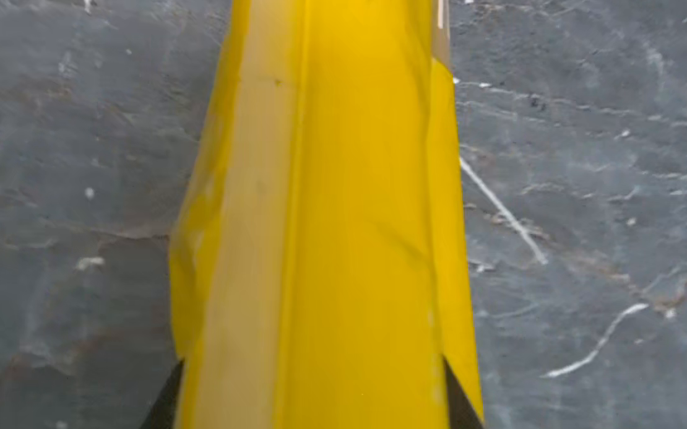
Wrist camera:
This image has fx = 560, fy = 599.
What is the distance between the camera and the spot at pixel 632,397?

Around 5 inches

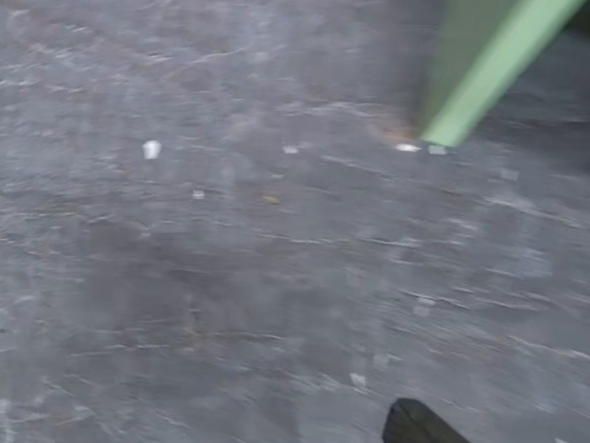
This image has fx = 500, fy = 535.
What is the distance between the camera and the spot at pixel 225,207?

Around 10 inches

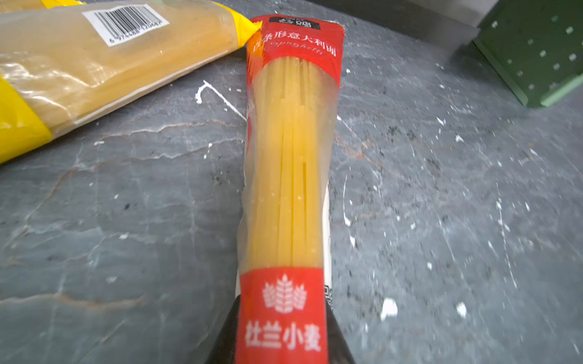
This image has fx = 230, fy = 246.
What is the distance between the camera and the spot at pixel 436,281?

Around 6 inches

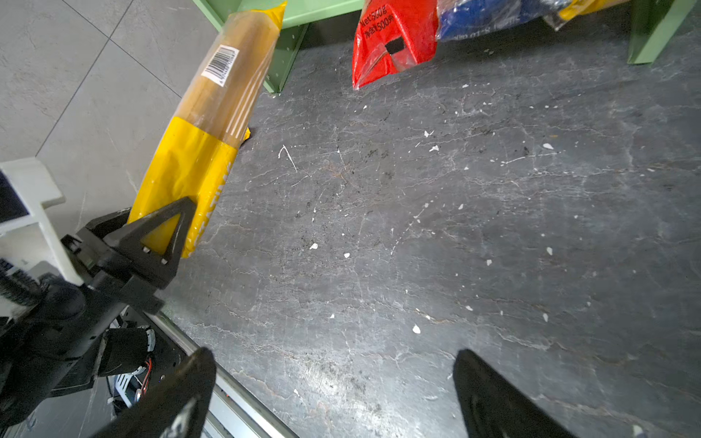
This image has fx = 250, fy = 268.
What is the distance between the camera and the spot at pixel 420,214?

Around 11 inches

